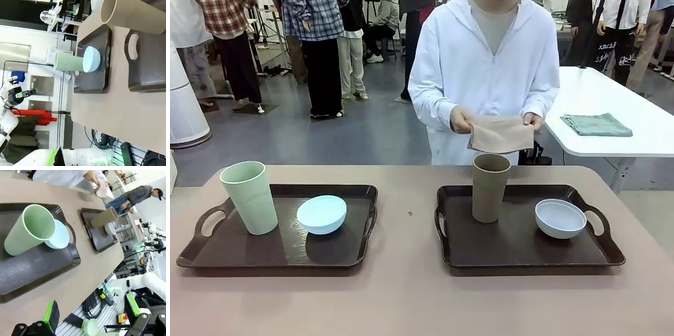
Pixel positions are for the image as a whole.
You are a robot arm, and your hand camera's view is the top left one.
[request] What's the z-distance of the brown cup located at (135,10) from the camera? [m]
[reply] The estimated depth of the brown cup located at (135,10) from the camera is 0.433 meters.
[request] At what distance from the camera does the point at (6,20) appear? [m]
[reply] The camera is separated from the point at (6,20) by 4.321 meters.
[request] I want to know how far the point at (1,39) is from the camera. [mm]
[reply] The point at (1,39) is at a depth of 4241 millimeters.
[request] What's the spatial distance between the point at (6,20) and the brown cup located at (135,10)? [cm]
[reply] Between the point at (6,20) and the brown cup located at (135,10), the distance is 451.5 centimeters.
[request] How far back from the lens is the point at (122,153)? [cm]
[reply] In camera coordinates, the point at (122,153) has a depth of 87.2 centimeters.
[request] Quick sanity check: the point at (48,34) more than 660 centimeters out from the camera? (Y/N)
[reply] N
